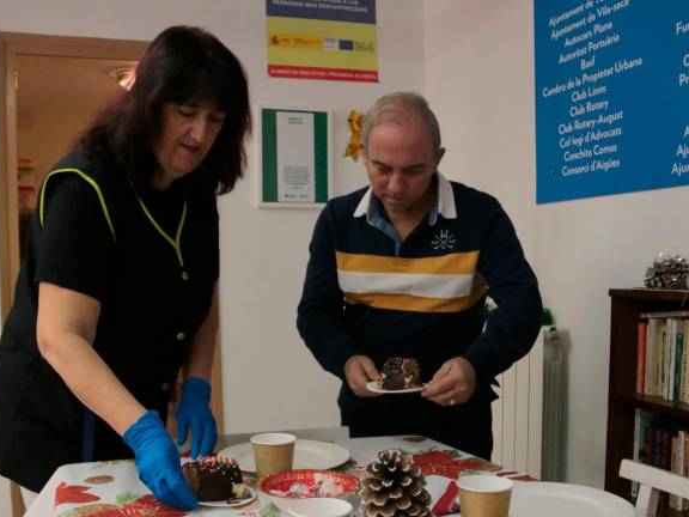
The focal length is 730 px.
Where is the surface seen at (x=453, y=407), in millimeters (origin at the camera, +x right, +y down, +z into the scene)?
(236, 322, 1595)

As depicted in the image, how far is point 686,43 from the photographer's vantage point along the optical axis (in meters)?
2.03

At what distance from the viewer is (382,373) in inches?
59.5

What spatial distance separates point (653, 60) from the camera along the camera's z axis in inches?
84.4

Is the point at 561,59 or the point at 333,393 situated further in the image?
the point at 333,393

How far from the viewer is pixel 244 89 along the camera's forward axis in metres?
1.35

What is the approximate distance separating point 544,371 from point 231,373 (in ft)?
4.60

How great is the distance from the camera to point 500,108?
291cm

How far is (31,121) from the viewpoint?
19.2ft

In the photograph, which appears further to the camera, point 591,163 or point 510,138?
point 510,138

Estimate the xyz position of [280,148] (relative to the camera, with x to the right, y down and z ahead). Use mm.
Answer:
(-289, -493, 3306)

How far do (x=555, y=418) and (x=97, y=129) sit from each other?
1.91 meters

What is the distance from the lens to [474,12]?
312cm

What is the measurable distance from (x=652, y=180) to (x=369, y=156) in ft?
3.21

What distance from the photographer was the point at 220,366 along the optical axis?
325 centimetres

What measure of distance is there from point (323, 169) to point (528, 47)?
42.7 inches

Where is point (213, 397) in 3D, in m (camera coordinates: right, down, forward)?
(-0.59, 0.62, 3.28)

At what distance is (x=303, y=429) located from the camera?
11.0 ft

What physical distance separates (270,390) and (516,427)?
1159 mm

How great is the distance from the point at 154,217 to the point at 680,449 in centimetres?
153

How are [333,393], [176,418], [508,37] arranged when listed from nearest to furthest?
1. [176,418]
2. [508,37]
3. [333,393]

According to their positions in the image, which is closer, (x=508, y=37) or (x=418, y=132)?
(x=418, y=132)

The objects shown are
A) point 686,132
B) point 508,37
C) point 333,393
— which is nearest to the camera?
point 686,132
